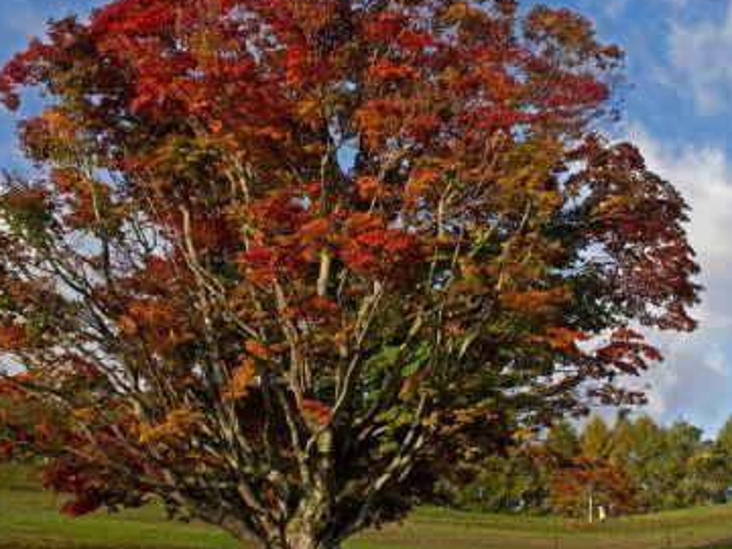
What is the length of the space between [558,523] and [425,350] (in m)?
55.0

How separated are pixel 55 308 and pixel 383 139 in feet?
30.8

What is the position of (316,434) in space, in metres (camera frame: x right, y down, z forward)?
(-1.24, 3.92, 22.13)

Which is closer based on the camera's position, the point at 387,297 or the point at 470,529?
the point at 387,297

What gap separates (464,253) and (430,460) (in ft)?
22.0

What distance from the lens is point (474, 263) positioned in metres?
21.6

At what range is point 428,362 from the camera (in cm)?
2208

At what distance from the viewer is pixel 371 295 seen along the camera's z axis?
2129 cm

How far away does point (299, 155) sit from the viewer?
22562 millimetres

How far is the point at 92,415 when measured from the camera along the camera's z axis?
2289 centimetres

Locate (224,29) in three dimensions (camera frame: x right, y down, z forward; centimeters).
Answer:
(-346, -600, 2129)

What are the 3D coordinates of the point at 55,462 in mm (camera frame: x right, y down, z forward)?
(-8397, 5077, 24083)

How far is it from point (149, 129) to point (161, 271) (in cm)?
377

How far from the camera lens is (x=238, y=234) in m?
23.1

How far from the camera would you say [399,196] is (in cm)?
2102

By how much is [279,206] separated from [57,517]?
1291 inches

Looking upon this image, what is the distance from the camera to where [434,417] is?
21.7 metres

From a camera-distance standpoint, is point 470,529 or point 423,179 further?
point 470,529

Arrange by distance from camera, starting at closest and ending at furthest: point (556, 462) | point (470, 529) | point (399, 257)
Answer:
point (399, 257), point (556, 462), point (470, 529)

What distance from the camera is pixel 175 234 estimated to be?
77.3ft

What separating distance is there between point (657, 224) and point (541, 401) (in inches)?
224

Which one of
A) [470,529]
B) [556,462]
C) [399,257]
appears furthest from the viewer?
[470,529]
